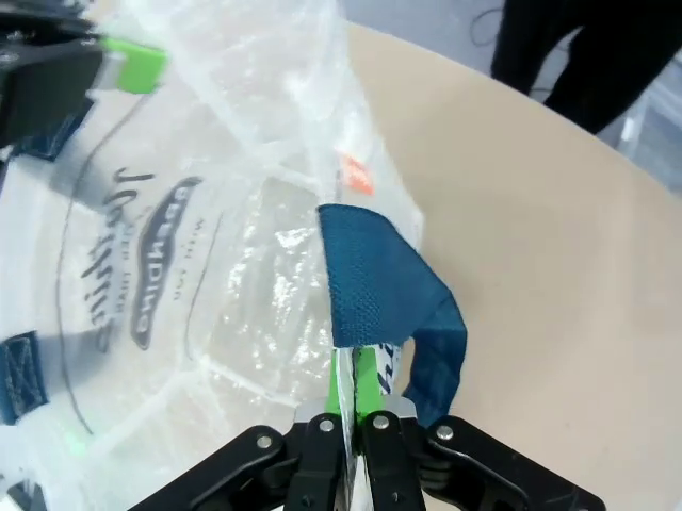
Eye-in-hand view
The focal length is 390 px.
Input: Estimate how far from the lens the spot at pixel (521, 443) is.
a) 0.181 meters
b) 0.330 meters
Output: b) 0.330 meters
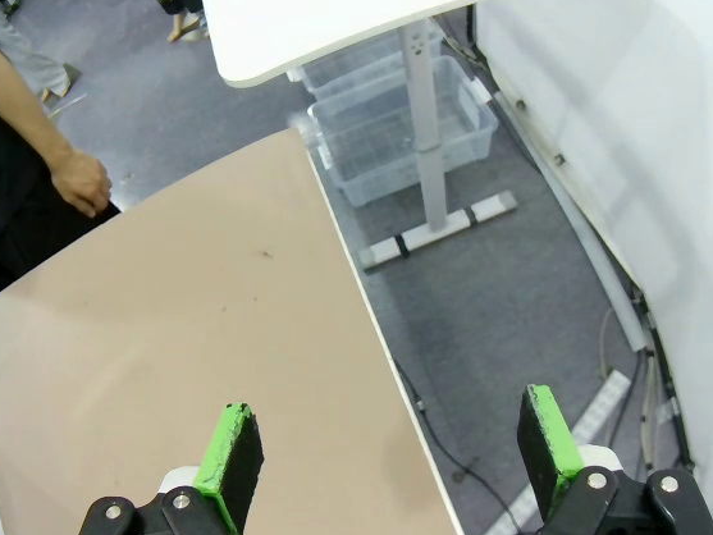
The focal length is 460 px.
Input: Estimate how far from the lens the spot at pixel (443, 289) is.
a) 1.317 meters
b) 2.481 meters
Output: a) 1.317 meters
